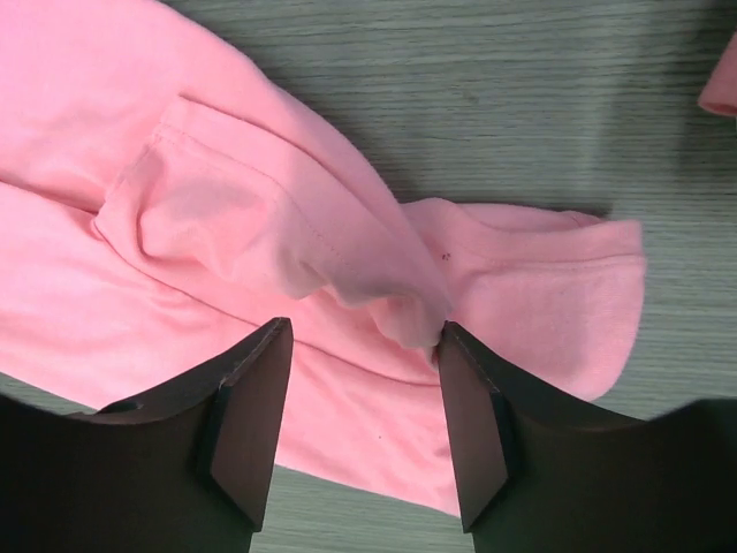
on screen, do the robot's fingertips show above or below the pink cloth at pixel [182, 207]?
Below

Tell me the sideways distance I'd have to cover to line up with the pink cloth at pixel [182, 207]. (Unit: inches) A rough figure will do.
Left: 3 in

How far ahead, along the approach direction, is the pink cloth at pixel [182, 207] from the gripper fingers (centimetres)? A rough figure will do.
~6 cm

